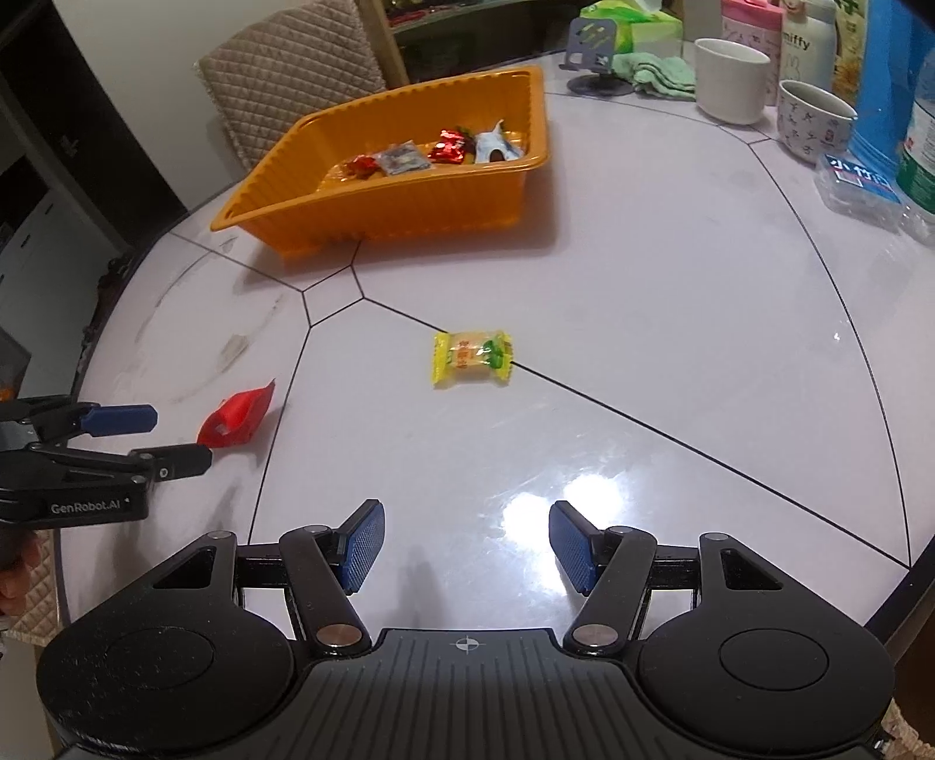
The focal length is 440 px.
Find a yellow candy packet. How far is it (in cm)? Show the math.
Pixel: (475, 355)
Edge pixels: (433, 358), (512, 356)
Apparent size = √((512 - 433)² + (358 - 356)²) = 79 px
Actual size ≈ 4.5 cm
Distance = focal length · actual size / apparent size = 440 · 4.5 / 79 = 25.1 cm
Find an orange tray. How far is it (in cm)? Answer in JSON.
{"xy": [290, 204], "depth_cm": 27.5}
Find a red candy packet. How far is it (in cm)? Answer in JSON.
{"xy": [235, 420], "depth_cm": 23.3}
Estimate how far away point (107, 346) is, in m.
0.397
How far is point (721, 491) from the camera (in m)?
0.184
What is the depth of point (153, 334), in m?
0.368
